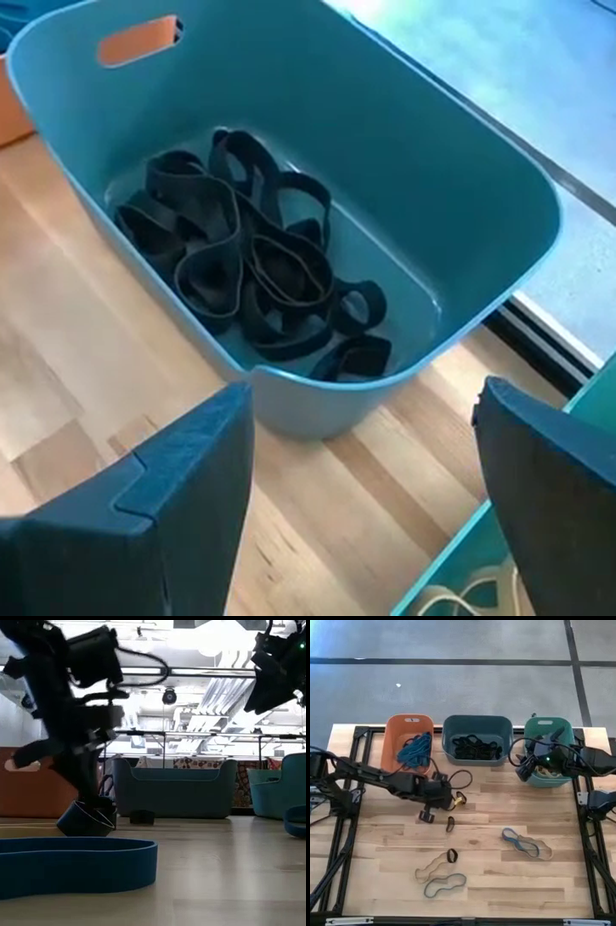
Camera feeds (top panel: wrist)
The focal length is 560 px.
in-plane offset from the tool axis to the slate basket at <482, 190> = right 0.08 metres and up 0.01 metres
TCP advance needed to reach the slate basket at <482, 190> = 0.23 metres
